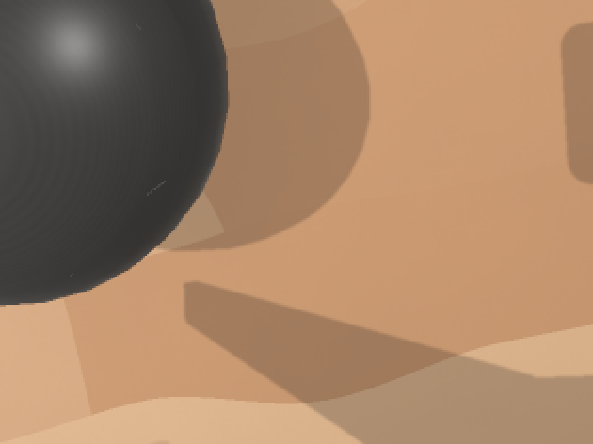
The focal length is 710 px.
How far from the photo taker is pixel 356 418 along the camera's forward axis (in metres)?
0.18

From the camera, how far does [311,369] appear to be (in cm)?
17.5

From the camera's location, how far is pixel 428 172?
0.16 metres

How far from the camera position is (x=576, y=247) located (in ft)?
0.57

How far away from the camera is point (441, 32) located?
150 millimetres

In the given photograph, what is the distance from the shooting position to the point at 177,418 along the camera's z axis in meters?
0.17

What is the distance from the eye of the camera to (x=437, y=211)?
16.5cm

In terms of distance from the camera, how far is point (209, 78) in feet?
0.33
